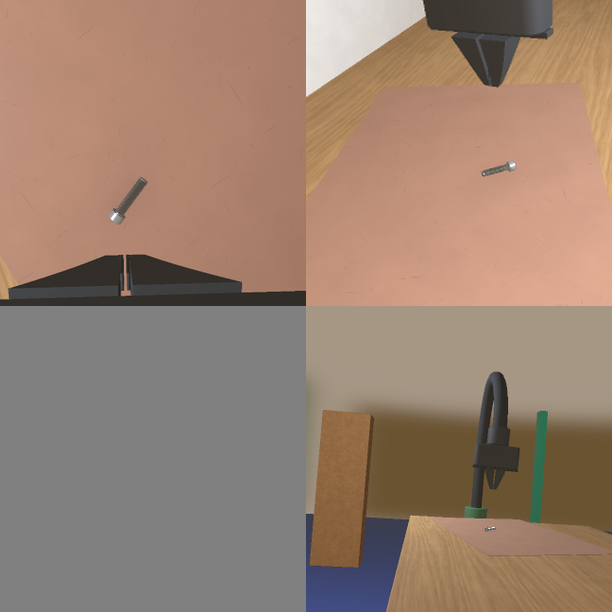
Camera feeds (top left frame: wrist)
Q: Compute the x-y correction (tool frame, no approach) needed to point the gripper at the bolt. Use mm. Answer in a sentence.
A: Lining the jaws up with the bolt requires a translation of 3 mm to the right and 0 mm up.
